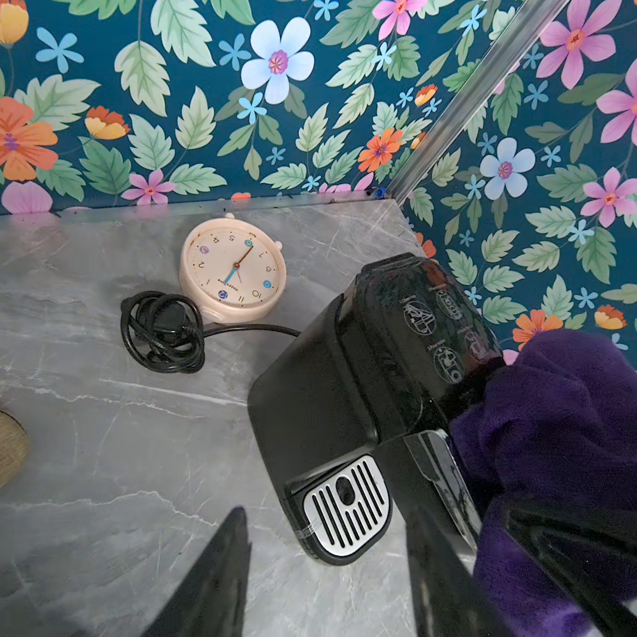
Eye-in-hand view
### Nearest to the fingers out of the black coffee machine at (356, 401) and the clock at (232, 273)? Tell me briefly.
The answer is the black coffee machine.

